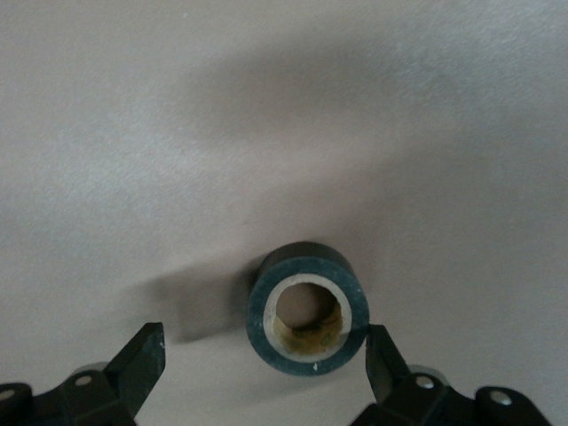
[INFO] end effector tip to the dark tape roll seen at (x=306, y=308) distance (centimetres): 3.3
